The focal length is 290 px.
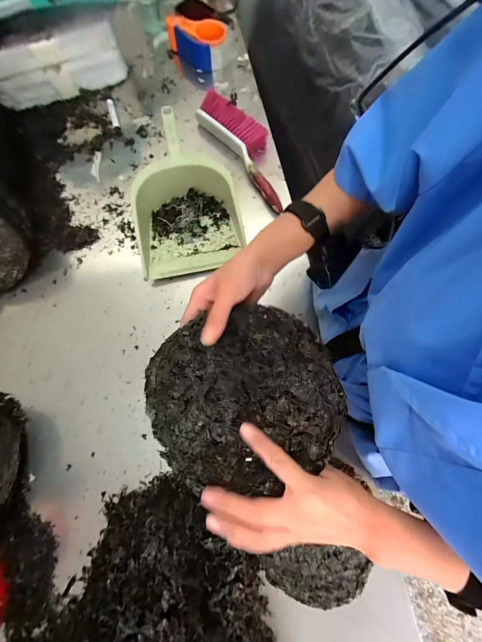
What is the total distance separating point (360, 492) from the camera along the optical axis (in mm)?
281

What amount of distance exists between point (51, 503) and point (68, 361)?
0.261 meters

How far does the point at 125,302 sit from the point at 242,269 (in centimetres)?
39.8

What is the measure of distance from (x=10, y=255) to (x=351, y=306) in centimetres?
64.8

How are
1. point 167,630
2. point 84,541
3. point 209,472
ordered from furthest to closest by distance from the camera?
point 84,541 → point 167,630 → point 209,472

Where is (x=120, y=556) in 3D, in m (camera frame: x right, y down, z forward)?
(-0.196, 0.384, 0.477)

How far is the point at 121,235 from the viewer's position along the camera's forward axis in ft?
2.141

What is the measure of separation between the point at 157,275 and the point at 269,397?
1.354ft

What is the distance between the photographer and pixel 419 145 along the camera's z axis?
0.677 feet

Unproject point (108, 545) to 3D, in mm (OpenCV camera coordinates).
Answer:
(-228, 384, 501)

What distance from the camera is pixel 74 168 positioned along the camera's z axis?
2.313 ft

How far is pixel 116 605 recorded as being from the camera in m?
0.461

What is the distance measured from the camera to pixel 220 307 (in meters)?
0.304

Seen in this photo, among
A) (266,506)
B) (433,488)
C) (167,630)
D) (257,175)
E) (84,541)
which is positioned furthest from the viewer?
(257,175)

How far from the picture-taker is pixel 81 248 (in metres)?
0.644

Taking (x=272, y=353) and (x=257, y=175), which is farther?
(x=257, y=175)

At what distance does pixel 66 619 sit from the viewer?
493 millimetres

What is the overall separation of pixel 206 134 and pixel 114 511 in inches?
33.49

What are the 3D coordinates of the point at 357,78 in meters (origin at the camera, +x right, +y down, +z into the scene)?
(0.246, -0.514, 0.619)

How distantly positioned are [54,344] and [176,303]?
267mm

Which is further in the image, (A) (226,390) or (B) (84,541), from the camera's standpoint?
(B) (84,541)

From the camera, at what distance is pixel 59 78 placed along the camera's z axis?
716 millimetres

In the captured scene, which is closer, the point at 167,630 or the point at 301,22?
the point at 167,630
